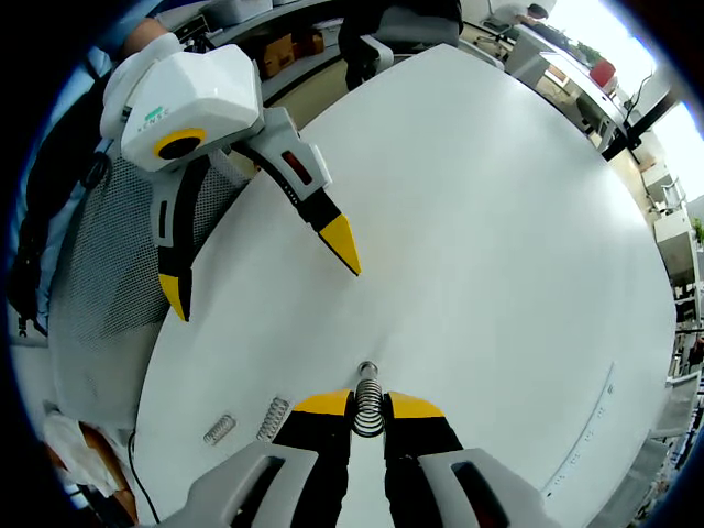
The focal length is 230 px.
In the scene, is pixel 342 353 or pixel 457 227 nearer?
pixel 342 353

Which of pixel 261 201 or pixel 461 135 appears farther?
pixel 461 135

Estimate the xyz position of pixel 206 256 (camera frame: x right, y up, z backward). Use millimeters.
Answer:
(-168, 25, -211)

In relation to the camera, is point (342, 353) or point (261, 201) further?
point (261, 201)

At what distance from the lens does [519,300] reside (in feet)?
0.684

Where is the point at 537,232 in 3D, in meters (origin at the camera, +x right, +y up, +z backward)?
(0.214, 0.058, -0.222)

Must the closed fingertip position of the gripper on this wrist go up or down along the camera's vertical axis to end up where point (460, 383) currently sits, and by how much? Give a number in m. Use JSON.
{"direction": "down", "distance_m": 0.037}

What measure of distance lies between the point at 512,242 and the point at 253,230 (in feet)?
0.910

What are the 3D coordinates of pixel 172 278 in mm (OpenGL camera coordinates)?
(-139, 1, -130)

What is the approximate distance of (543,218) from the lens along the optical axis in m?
0.226

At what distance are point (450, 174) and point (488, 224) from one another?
7.1cm

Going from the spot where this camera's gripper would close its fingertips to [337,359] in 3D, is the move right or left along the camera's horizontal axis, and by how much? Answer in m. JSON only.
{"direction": "left", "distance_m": 0.026}

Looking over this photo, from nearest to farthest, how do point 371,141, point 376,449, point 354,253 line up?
1. point 354,253
2. point 376,449
3. point 371,141

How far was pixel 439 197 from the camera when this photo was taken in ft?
0.739

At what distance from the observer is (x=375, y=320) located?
20.5cm

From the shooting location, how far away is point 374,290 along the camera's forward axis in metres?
0.209

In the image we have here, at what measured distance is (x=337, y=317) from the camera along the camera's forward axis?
0.205m

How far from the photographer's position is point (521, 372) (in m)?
0.196

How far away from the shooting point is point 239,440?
0.182 m

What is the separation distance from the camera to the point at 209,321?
7.93 inches

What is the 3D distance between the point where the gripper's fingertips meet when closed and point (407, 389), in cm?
8.8

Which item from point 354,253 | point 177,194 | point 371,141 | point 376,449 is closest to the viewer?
point 177,194

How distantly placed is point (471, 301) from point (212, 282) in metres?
0.261

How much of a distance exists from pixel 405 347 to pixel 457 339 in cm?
5.1

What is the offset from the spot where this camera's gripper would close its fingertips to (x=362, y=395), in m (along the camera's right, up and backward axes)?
(-0.004, 0.005, 0.019)

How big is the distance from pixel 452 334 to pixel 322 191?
16.6cm

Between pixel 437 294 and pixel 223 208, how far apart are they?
0.827 feet
